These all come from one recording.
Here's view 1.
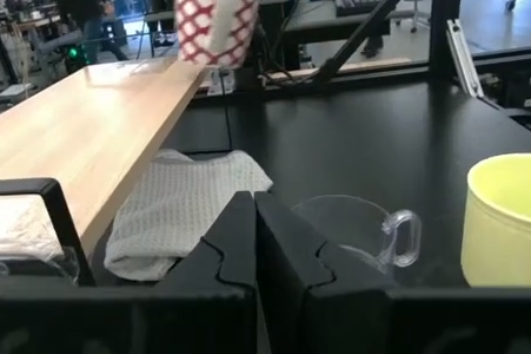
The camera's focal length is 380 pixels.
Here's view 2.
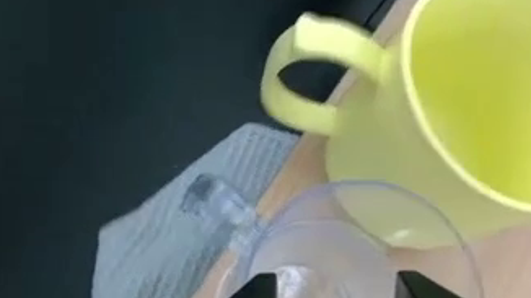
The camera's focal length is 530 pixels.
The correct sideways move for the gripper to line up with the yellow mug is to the right.
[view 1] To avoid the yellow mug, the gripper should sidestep left.
